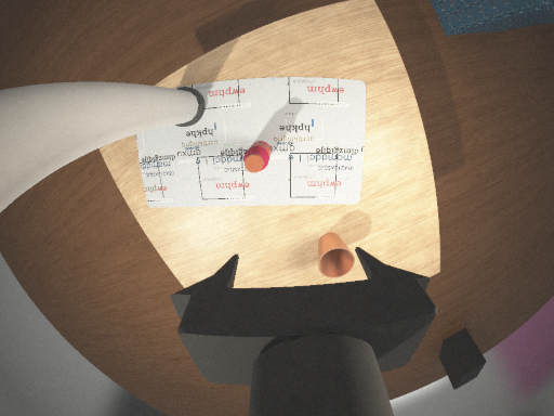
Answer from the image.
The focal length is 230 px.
### which of point 150,308 and the cup @ 334,258 does the camera see from farther away
I think point 150,308.

### which of the bottle @ 255,159 and point 99,68 does the camera see from farther away
I think point 99,68.

### which of point 356,102 and point 500,100 does the camera see from farther away
I think point 500,100.

### which of point 364,26 and point 54,211 does the camera see from farther away
I think point 54,211.

